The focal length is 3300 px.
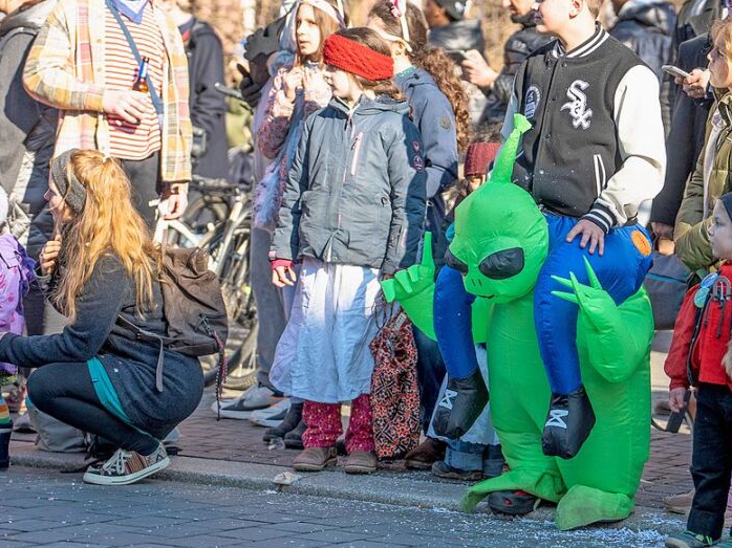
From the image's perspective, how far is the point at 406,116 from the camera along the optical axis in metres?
14.2

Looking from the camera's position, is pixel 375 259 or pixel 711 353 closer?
pixel 711 353

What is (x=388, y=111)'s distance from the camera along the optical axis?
14.0m

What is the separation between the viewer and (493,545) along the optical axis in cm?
1133

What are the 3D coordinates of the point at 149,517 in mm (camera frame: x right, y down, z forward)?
(-782, 878, 11921)

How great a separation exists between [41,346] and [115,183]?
2.45ft

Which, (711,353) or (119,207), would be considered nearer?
(711,353)

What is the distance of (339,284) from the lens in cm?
1390

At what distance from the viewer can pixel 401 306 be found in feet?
45.3

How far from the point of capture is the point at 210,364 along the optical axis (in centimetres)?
1831

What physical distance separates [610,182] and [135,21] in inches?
154

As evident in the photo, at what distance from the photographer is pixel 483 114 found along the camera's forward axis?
18.8 metres

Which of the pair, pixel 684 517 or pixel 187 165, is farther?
pixel 187 165

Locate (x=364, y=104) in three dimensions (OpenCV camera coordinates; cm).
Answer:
(-1, -72, 1402)

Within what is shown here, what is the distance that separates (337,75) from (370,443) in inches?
61.5

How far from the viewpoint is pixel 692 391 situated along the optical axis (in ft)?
43.2

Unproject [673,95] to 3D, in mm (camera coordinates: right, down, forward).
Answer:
(1828, -1059, 19600)

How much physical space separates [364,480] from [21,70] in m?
3.51

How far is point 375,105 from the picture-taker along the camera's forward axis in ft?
46.0

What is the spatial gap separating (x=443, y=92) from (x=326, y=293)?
5.18 ft

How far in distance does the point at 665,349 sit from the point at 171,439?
220 inches
